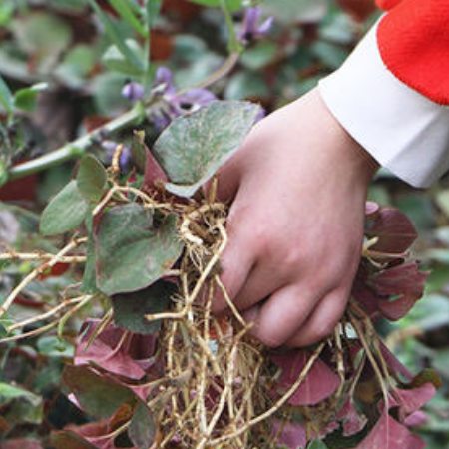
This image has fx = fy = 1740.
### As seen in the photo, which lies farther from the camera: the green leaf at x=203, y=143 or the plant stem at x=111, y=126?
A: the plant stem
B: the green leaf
A

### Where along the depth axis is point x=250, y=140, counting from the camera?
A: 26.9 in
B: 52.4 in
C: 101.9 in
A

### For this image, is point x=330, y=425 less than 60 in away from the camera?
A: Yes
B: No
A

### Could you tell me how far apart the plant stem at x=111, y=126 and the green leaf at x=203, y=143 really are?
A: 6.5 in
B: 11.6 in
B

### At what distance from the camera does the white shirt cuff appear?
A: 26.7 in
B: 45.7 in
A

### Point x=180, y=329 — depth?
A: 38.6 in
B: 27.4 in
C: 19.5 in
B

